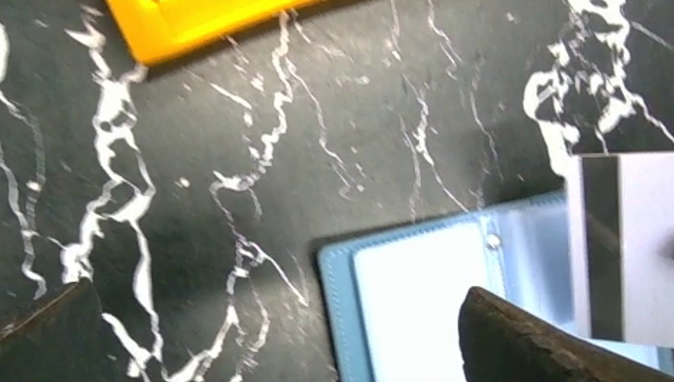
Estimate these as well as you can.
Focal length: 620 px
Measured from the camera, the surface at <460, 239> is 27.6 centimetres away.
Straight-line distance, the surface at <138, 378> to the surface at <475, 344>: 17.2 centimetres.
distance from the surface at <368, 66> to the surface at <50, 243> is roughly 15.4 centimetres
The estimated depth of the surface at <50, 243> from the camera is 24.7 centimetres.
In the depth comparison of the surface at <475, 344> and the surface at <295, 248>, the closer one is the surface at <475, 344>.
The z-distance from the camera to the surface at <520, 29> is 28.5 centimetres.
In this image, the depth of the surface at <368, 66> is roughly 27.2 centimetres.
